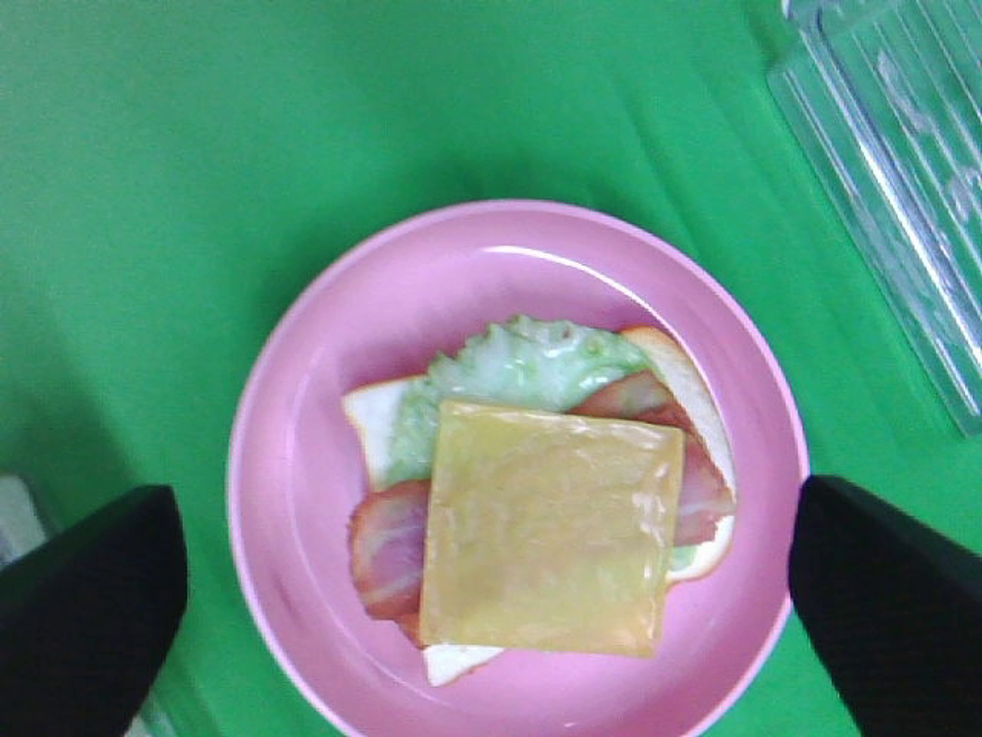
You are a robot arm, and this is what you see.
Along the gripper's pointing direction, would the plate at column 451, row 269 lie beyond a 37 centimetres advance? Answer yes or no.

no

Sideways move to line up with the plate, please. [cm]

left by 1.1 centimetres

